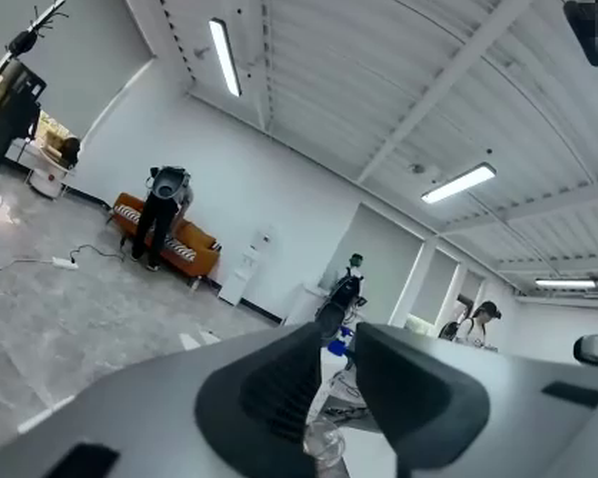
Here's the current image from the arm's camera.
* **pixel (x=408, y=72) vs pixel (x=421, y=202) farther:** Pixel (x=421, y=202).
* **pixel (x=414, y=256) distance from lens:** 368 cm.
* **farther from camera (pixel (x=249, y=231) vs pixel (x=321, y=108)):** Pixel (x=249, y=231).
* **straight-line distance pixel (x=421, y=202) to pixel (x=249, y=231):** 294 cm.
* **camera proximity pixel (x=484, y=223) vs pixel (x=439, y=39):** Pixel (x=439, y=39).
